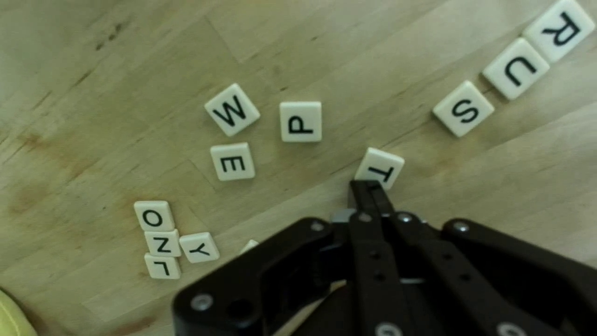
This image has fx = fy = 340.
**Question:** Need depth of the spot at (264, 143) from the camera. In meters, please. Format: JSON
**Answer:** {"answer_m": 0.17}

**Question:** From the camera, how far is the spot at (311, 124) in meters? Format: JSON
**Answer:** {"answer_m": 0.16}

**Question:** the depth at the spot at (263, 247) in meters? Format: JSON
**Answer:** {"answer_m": 0.11}

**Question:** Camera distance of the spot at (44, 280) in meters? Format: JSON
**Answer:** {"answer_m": 0.23}

